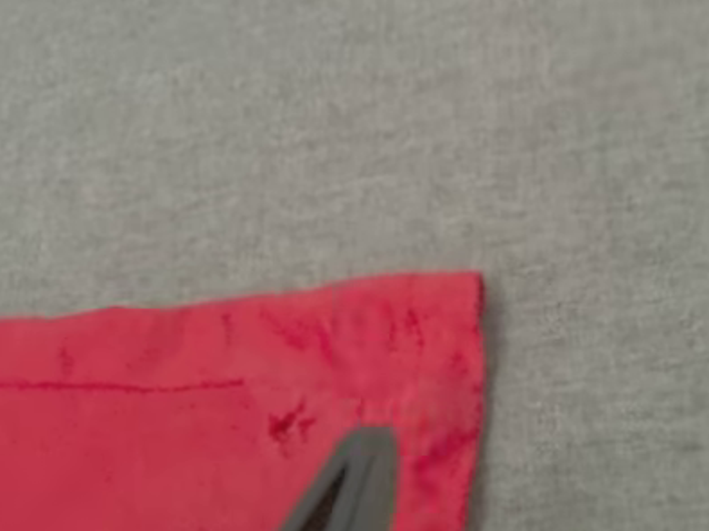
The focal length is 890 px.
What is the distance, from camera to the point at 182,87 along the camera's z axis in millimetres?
226

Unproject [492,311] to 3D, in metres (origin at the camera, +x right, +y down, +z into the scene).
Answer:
(0.024, 0.008, 0.155)

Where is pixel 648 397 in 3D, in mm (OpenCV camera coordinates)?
(47, 20, 134)

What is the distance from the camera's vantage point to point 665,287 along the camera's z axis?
0.467ft

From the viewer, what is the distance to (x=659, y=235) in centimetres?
14.8

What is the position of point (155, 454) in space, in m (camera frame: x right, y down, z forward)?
(-0.036, 0.035, 0.170)

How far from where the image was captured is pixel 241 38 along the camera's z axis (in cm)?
22.6

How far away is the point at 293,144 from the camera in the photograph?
7.84 inches

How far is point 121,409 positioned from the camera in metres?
0.179

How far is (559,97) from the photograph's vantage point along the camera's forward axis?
17.3 centimetres

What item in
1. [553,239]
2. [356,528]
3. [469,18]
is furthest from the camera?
[469,18]

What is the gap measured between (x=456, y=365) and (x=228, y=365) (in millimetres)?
46

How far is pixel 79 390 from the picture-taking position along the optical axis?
18.7cm

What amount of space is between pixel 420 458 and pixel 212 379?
4.7cm

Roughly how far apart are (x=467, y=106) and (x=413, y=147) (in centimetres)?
1.4

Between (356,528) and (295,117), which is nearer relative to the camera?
(356,528)

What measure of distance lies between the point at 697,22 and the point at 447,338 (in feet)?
0.259

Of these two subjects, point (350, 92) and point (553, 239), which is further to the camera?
point (350, 92)

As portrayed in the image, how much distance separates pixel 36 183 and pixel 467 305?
124mm

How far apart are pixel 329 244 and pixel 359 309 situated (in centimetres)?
2.2

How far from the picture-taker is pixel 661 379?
13.5 centimetres

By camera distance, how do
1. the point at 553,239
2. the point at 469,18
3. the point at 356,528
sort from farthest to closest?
1. the point at 469,18
2. the point at 553,239
3. the point at 356,528
